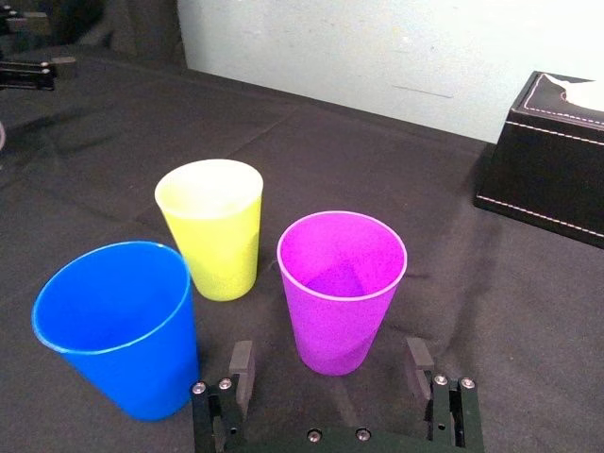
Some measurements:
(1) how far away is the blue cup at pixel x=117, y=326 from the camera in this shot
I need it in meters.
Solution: ~0.207m
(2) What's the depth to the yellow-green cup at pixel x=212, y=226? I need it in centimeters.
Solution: ~20.6cm
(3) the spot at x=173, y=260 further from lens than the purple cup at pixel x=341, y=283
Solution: no
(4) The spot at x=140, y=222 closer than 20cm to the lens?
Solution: no
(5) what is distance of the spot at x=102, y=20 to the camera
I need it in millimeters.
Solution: ~811mm
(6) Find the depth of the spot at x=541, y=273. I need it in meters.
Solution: ~0.289m
